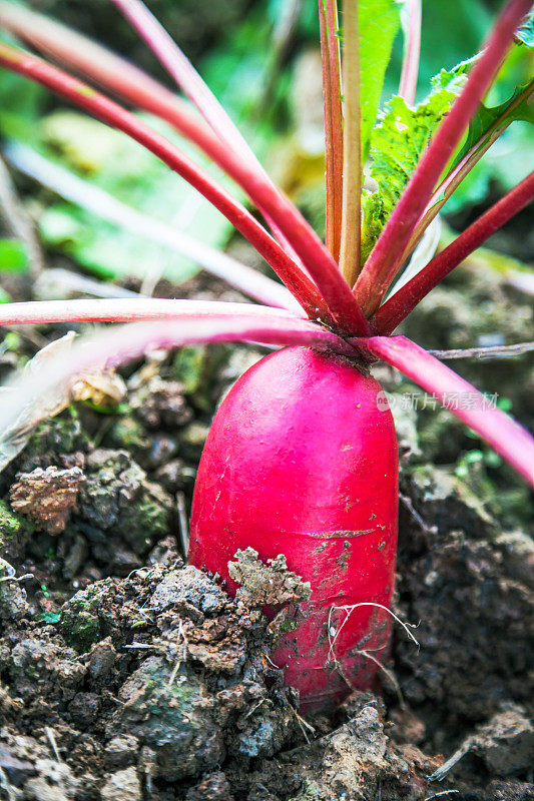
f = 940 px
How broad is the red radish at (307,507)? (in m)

Approx. 0.066 m.

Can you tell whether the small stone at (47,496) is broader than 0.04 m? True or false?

False.

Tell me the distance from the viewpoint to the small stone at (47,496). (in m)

Approx. 0.313 m.

